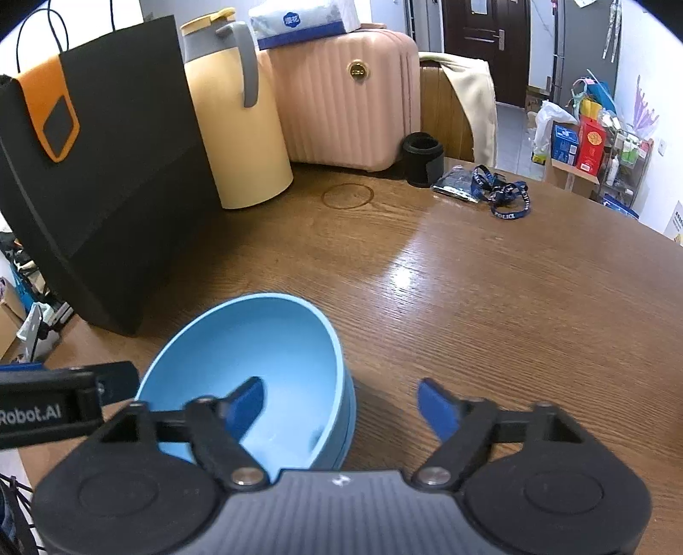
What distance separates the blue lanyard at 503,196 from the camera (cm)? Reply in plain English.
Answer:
Depth: 40.2 cm.
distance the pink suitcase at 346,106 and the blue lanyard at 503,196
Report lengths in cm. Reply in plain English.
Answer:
Somewhere around 26.8 cm.
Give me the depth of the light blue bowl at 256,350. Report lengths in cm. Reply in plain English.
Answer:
About 20.2 cm from the camera.
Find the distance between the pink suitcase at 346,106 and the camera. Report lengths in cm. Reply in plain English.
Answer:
Looks like 40.6 cm.
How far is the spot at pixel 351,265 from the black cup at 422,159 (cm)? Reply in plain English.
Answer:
Roughly 20.9 cm.
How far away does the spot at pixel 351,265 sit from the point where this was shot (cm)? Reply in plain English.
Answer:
Around 35.8 cm.
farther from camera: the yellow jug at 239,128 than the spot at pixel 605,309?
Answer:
Yes
